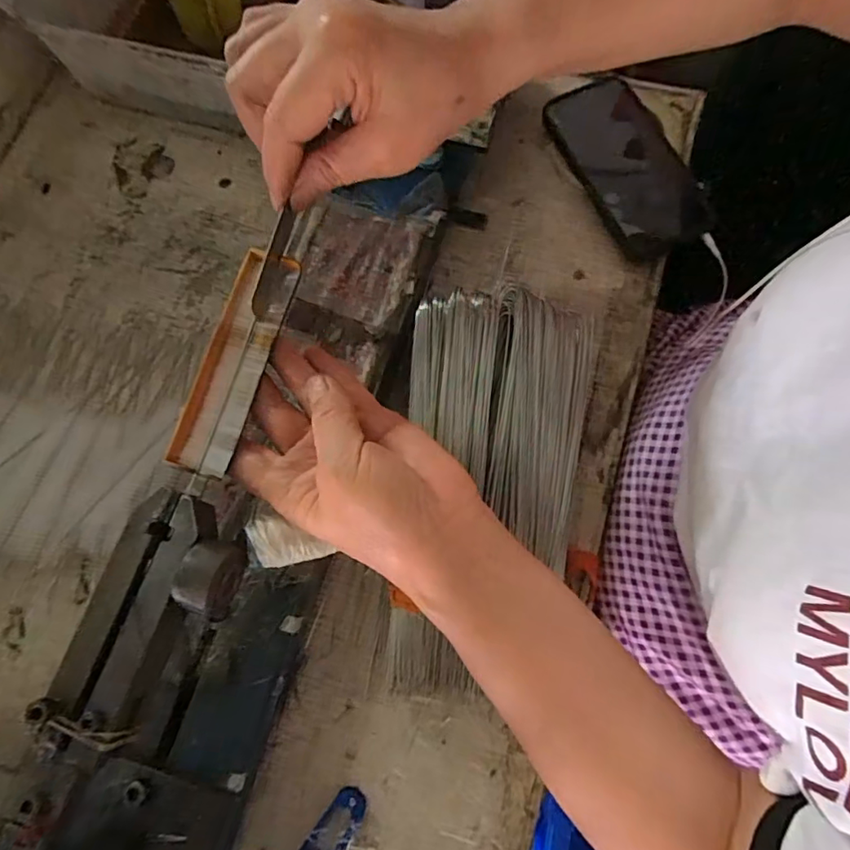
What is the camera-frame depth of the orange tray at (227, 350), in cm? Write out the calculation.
Opposite edges: (285, 258), (198, 476)
True size parallel to the image plane ~ 12.1 cm
Size in pixels = sqrt((285 - 198)**2 + (476 - 258)**2) = 235 px
Focal length ~ 540 px
Depth = focal length * true size / size in pixels = 540 * 12.1 / 235 = 27.8 cm
